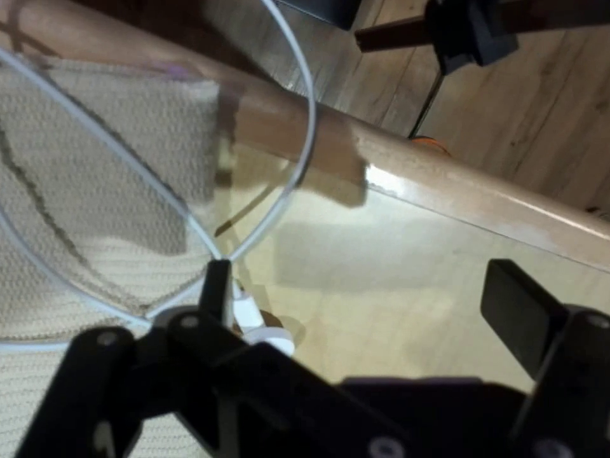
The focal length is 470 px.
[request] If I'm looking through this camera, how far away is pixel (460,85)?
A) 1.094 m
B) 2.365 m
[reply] A)
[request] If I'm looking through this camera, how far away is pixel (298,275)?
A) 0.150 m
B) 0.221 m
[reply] B)
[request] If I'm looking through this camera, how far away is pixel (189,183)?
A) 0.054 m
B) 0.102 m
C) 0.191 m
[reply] C)
